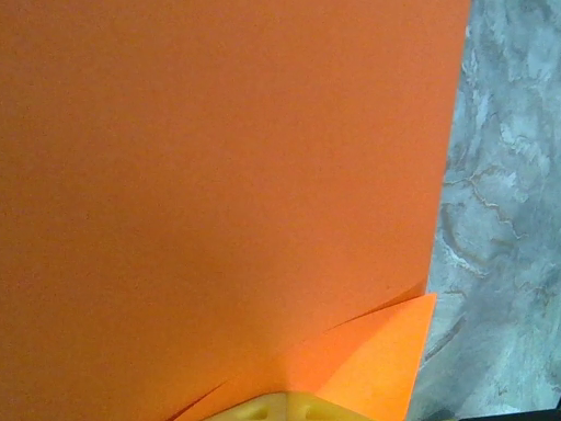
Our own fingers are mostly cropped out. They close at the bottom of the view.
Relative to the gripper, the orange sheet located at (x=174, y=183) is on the left.
